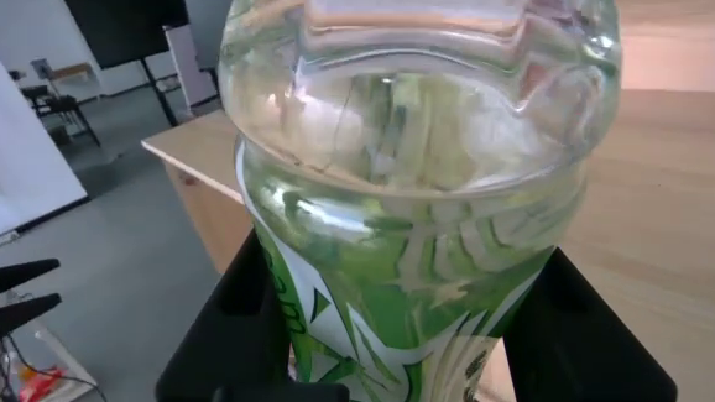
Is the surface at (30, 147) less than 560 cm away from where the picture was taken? Yes
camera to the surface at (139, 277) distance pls About 2.052 m
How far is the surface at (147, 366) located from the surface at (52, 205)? About 2.063 m
